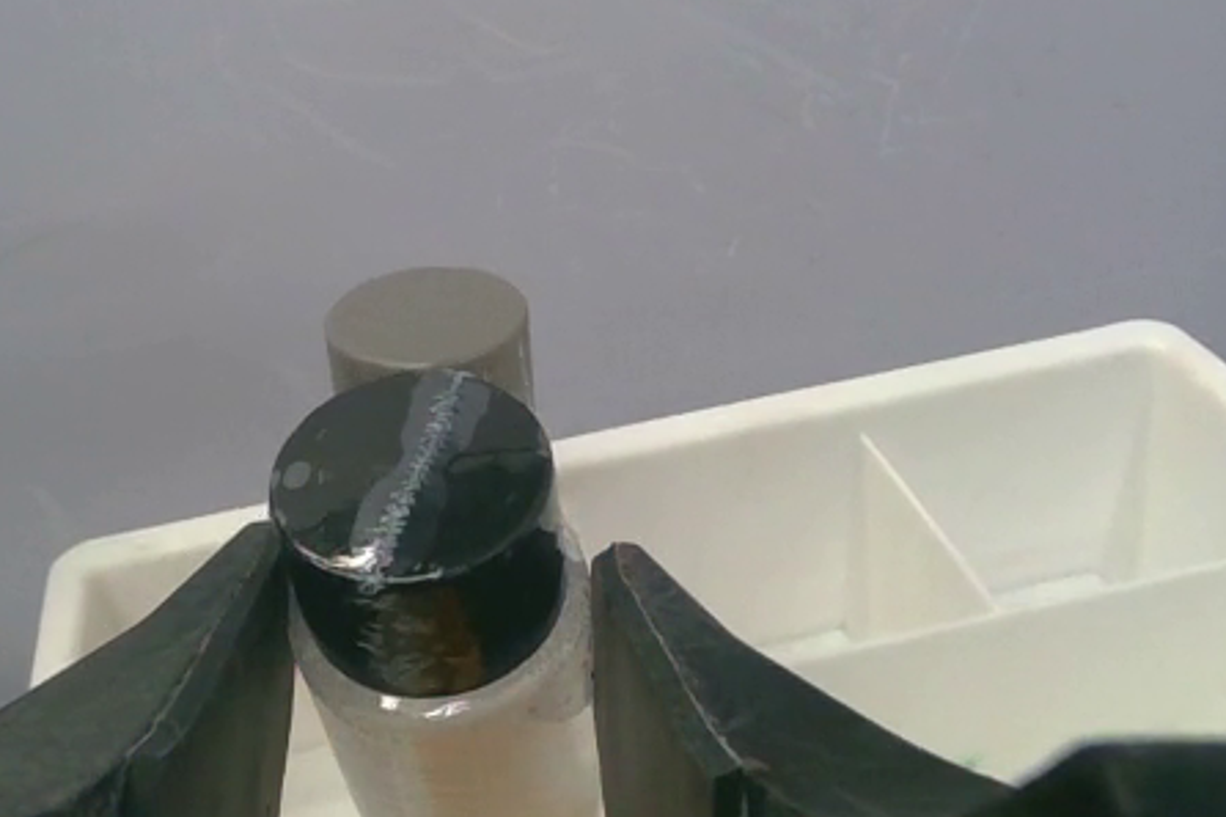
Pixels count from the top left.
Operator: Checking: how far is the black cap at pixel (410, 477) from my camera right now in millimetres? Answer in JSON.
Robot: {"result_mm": 120}
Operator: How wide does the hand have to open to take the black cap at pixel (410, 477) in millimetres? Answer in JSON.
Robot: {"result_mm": 26}
